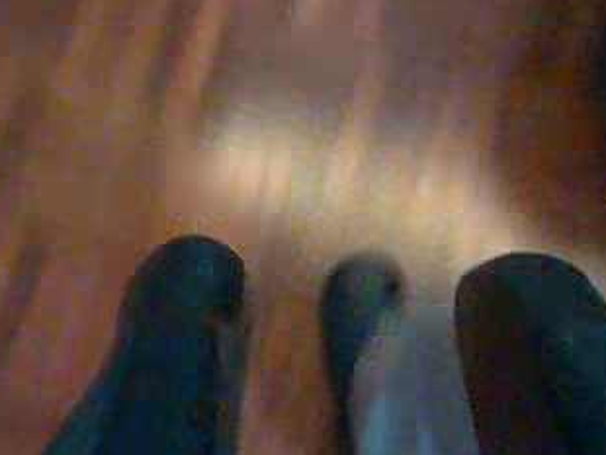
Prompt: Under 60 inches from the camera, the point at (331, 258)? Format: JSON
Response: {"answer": true}

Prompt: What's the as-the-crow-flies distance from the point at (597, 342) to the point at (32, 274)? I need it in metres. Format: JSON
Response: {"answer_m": 0.613}

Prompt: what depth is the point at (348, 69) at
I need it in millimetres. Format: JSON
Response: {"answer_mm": 669}

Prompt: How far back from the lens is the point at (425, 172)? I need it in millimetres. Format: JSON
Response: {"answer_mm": 657}

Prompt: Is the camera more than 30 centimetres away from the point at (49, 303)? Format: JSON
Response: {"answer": true}

